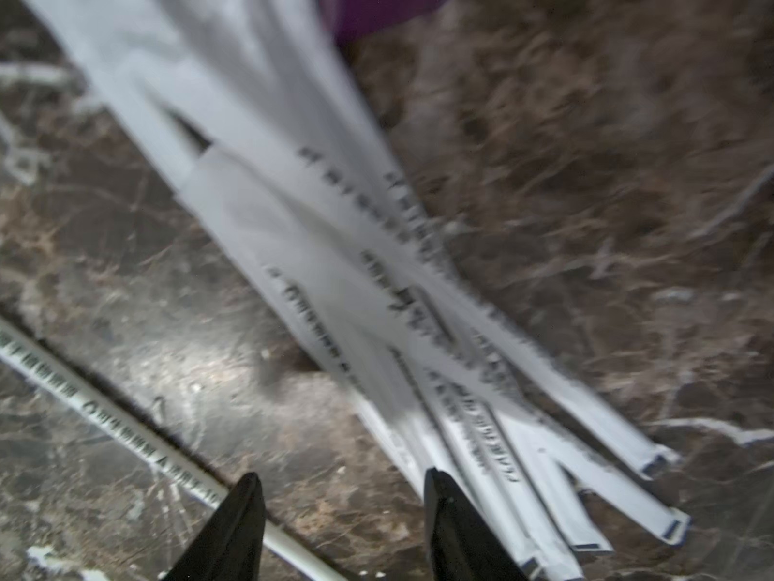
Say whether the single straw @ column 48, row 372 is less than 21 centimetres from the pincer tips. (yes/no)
Yes
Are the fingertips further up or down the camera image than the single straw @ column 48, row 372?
Down
